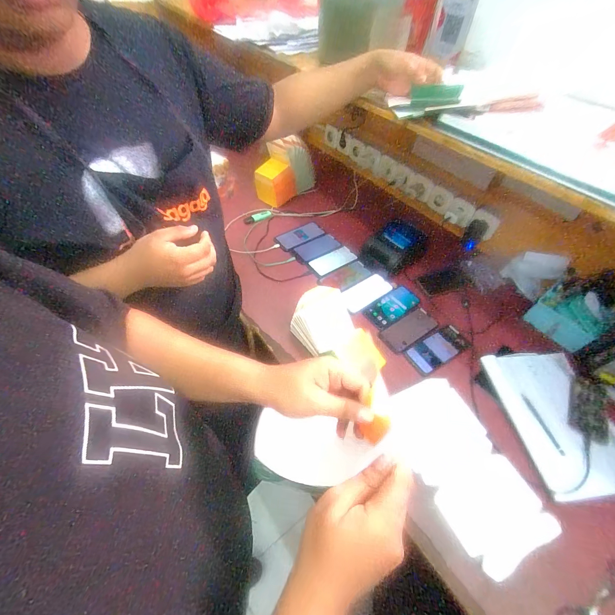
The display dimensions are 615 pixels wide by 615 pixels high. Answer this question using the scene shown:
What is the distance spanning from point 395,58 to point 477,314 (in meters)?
0.658

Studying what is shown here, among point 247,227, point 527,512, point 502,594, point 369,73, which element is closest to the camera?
point 502,594

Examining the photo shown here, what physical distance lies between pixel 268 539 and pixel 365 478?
112.6cm

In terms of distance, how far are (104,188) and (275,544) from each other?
1.274 m

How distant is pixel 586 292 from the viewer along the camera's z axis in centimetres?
74.9

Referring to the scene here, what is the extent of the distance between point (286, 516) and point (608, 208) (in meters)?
1.266

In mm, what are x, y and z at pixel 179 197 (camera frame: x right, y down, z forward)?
(-216, -185, 501)

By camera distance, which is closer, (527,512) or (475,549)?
(475,549)

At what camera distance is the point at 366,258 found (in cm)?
95.0

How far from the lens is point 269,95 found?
623mm

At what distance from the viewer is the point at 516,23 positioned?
76.0 cm

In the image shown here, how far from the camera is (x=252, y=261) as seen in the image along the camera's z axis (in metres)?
0.920

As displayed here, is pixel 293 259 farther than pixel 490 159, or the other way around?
pixel 293 259

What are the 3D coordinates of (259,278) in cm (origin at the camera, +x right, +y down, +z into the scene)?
(-14.3, -8.8, 89.2)

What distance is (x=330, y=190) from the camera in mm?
1183

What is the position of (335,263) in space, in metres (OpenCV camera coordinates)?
(0.089, -0.140, 0.940)

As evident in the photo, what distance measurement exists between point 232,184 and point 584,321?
1173 millimetres

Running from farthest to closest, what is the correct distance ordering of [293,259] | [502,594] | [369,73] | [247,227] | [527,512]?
[247,227], [293,259], [369,73], [527,512], [502,594]

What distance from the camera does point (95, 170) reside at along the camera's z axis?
413 mm

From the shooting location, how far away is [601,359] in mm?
711

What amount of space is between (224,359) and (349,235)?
770mm

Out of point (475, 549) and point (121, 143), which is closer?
point (121, 143)

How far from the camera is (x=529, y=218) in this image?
33.77 inches
